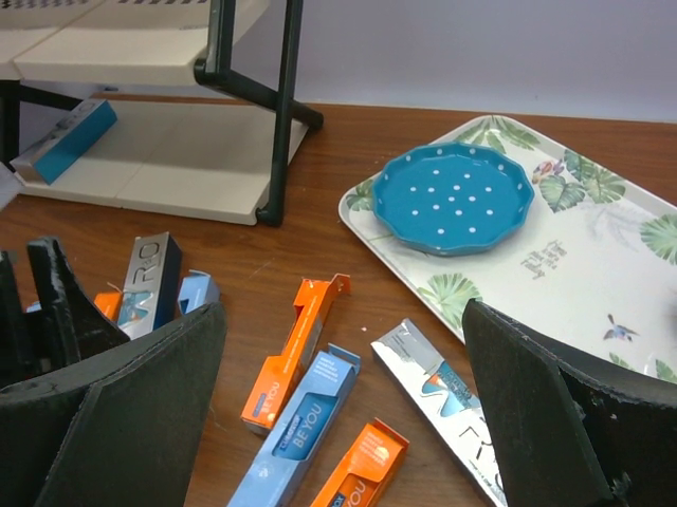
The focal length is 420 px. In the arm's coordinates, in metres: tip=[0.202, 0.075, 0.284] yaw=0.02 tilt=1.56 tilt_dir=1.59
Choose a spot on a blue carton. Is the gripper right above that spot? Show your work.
Blue carton: at (276, 472)
Spot straight below the gripper: (389, 468)
Error right in the image ≈ -0.093 m
Error up in the image ≈ -0.001 m
Image right, in the arm's axes = (cos(yaw), sin(yaw)) = (cos(0.02), sin(0.02)) = (1.000, 0.020)
Image up, in the arm's axes = (-sin(yaw), cos(yaw)) = (-0.020, 1.000)
Move = error right * image right + error up * image up = -0.093 * (1.000, 0.020) + (-0.001) * (-0.020, 1.000) = (-0.093, -0.003) m
Target = tip + move = (0.202, 0.075) + (-0.093, -0.003) = (0.109, 0.072) m
Length of the move = sqrt((-0.093)^2 + (-0.003)^2) = 0.093 m
Lined up (within 0.02 m)? 0.093 >= 0.02, so no
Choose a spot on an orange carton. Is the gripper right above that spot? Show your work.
Orange carton: at (282, 370)
Spot straight below the gripper: (389, 468)
Error right in the image ≈ -0.095 m
Error up in the image ≈ 0.088 m
Image right, in the arm's axes = (cos(yaw), sin(yaw)) = (cos(0.02), sin(0.02)) = (1.000, 0.020)
Image up, in the arm's axes = (-sin(yaw), cos(yaw)) = (-0.020, 1.000)
Move = error right * image right + error up * image up = -0.095 * (1.000, 0.020) + 0.088 * (-0.020, 1.000) = (-0.097, 0.086) m
Target = tip + move = (0.202, 0.075) + (-0.097, 0.086) = (0.105, 0.161) m
Length of the move = sqrt((-0.097)^2 + 0.086^2) = 0.130 m
Lined up (within 0.02 m)? 0.130 >= 0.02, so no
